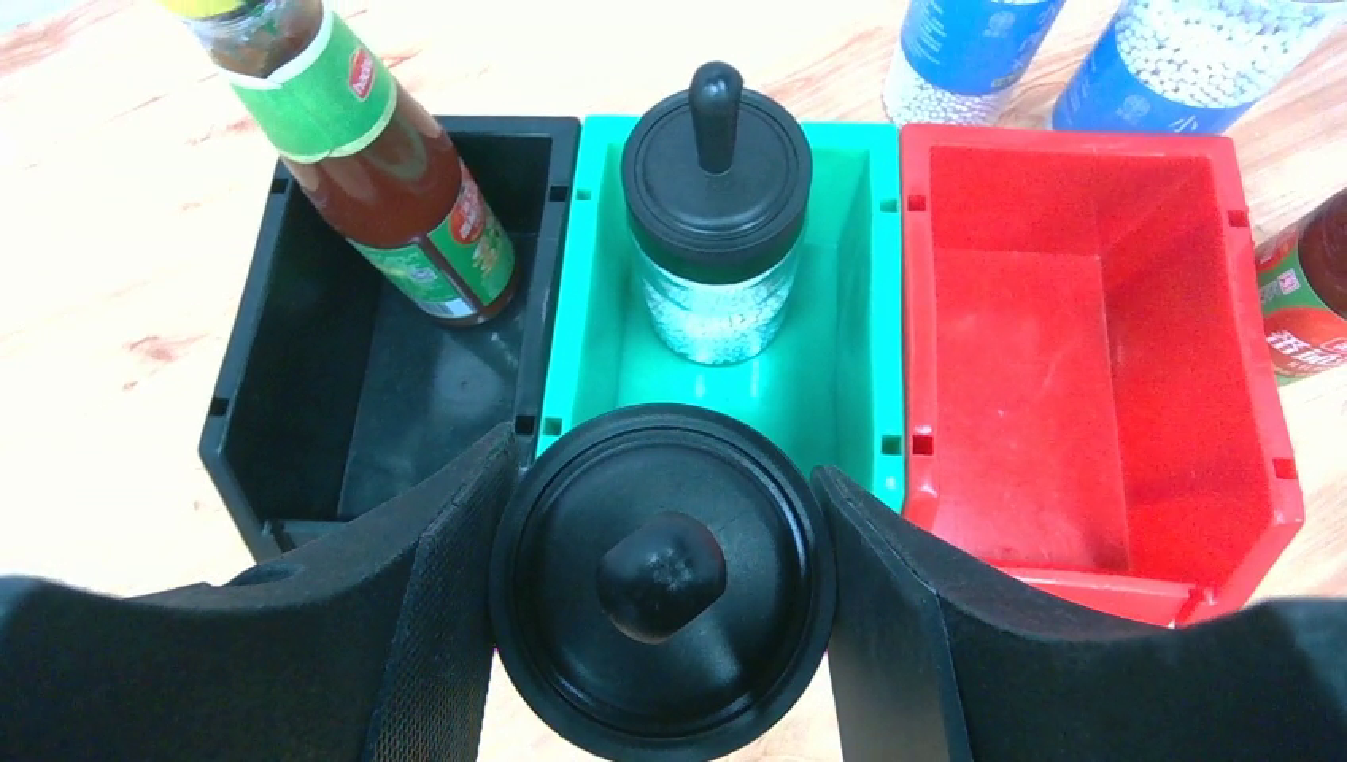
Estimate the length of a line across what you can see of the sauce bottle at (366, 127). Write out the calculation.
Physical span ≈ 4.4 cm
Opposite edges: (297, 180), (408, 96)
Span in pixels = sqrt((408 - 297)^2 + (180 - 96)^2) = 139 px
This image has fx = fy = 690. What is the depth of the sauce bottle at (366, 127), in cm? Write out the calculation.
Distance = focal length * physical span / span in pixels = 690 * 4.4 / 139 = 21.8 cm
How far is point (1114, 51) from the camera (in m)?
0.248
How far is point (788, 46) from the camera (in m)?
0.364
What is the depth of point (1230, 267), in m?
0.234
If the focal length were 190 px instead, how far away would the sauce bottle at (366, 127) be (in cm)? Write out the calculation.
Distance = focal length * physical span / span in pixels = 190 * 4.4 / 139 = 6.0 cm
